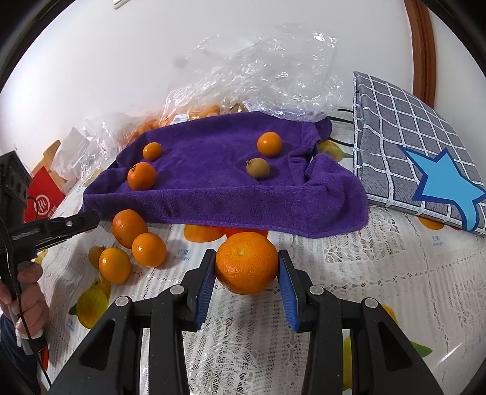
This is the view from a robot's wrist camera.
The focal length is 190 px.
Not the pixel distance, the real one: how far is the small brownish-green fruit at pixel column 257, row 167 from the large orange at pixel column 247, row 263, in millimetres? 118 millimetres
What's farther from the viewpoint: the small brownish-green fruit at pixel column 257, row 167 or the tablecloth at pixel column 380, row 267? the small brownish-green fruit
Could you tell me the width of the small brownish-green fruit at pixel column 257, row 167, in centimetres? 2.5 centimetres
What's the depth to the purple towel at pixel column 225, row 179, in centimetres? 21.5 centimetres
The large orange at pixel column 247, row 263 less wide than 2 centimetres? nope
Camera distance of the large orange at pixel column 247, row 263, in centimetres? 9.9 centimetres
